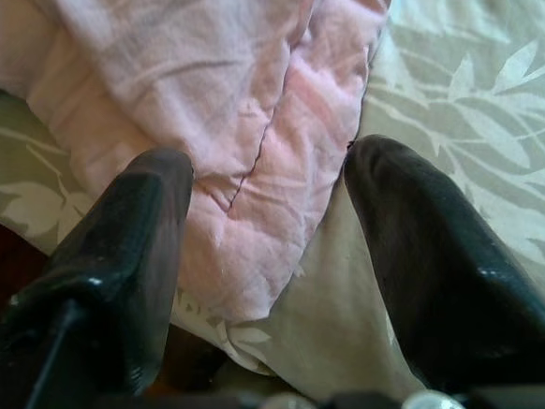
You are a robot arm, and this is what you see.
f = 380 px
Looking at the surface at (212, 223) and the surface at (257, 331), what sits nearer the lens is the surface at (212, 223).
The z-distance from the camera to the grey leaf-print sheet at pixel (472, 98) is 7.9 inches.
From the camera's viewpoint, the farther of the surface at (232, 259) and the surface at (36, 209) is the surface at (36, 209).
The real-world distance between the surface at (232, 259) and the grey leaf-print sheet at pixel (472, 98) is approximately 6.0 inches.
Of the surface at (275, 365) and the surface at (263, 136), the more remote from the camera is the surface at (275, 365).
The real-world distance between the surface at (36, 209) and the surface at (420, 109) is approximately 8.8 inches.
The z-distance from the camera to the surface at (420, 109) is 7.8 inches.
